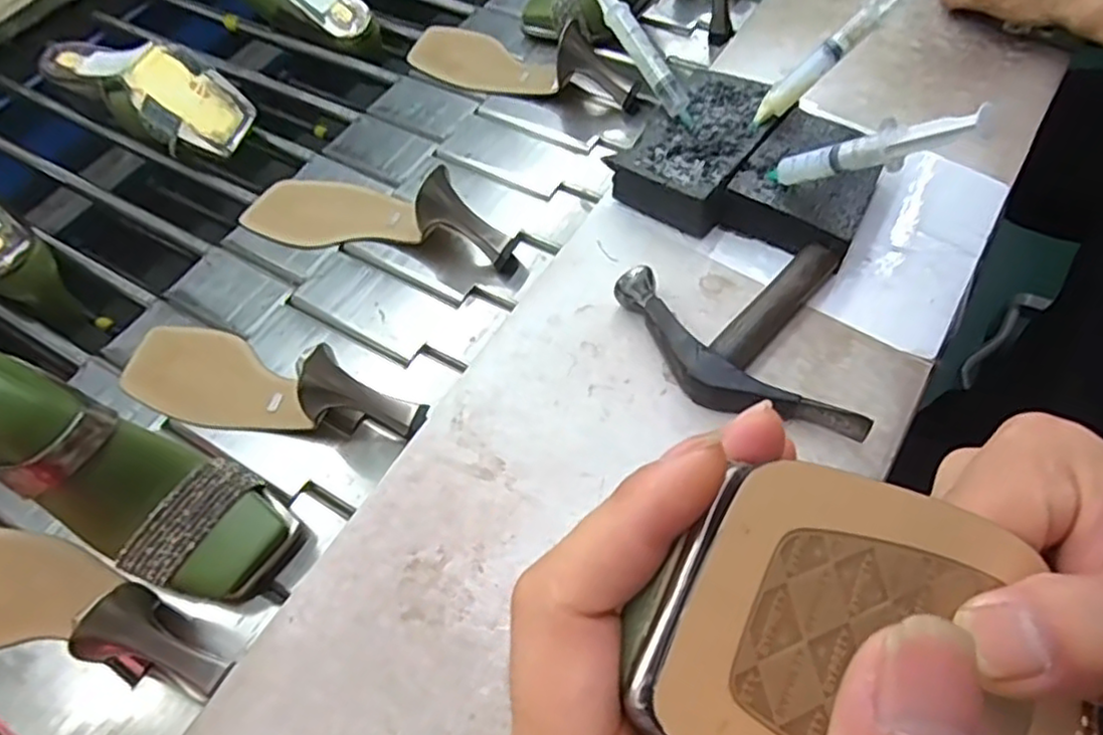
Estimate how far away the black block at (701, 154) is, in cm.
49.3
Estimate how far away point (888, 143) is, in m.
0.385
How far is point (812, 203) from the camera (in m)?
0.449
